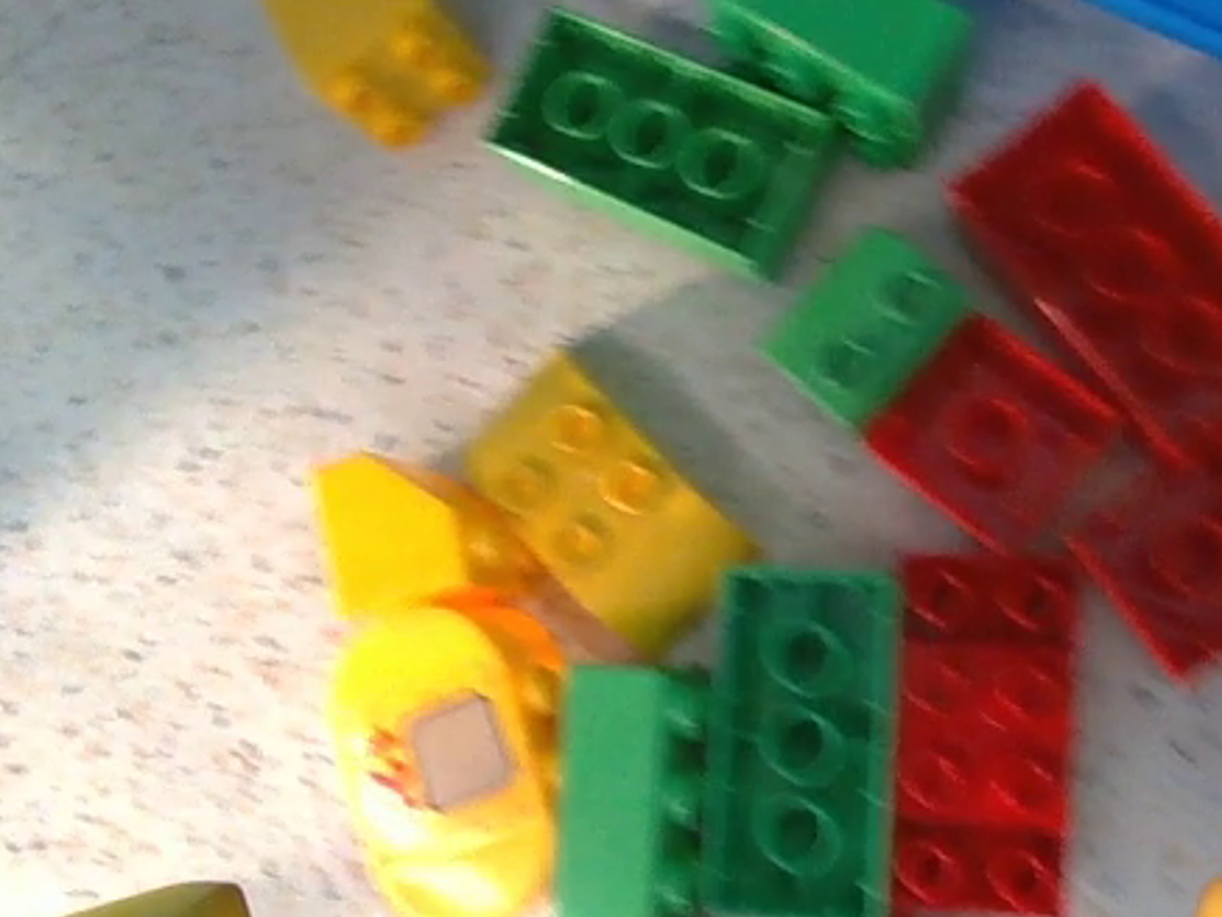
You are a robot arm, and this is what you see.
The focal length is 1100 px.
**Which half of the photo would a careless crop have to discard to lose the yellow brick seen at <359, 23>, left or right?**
left

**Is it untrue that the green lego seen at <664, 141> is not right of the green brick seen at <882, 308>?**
no

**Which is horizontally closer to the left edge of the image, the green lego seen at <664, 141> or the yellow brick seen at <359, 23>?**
the yellow brick

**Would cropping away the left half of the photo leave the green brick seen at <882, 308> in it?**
yes

